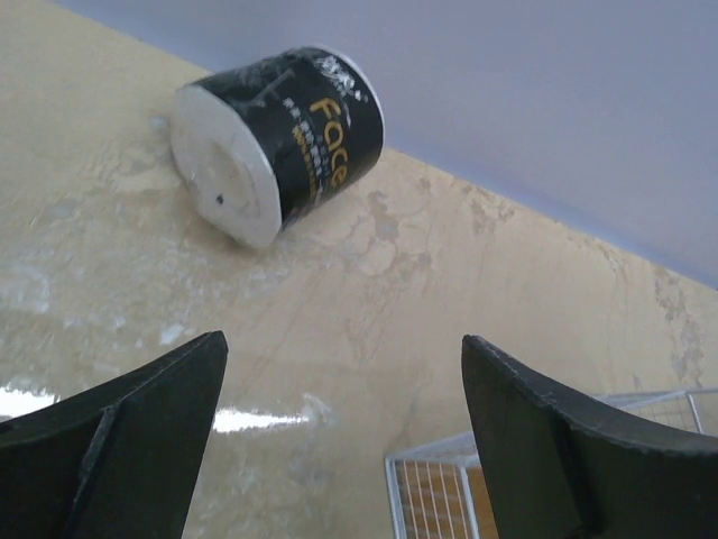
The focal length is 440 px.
Which one is more in the foreground, point [695, 292] or point [387, 270]?
Point [387, 270]
Work out how far point [551, 155] is from the camera's viewpoint. Round it. Write numbers in words.
Seventeen inches
How far off is point [272, 48] from whoever took this picture? Round it. Write numbers in words.
Thirteen inches
ok so point [341, 454] and point [90, 512], which one is further away from the camera in this shot
Point [341, 454]
